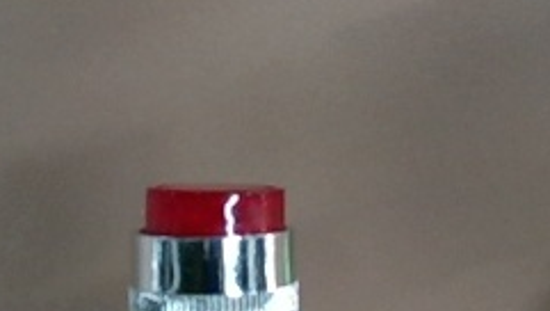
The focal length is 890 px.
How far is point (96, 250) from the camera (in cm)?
23.4
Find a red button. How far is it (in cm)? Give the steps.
Position in the image: (179, 209)
Opposite edges: (147, 211), (284, 211)
Apparent size = 284 − 147 = 137 px
True size ≈ 2.4 cm
Distance from the camera = focal length × true size / apparent size = 890 × 2.4 / 137 = 15.6 cm
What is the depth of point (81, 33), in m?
0.21
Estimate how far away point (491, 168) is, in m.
0.24
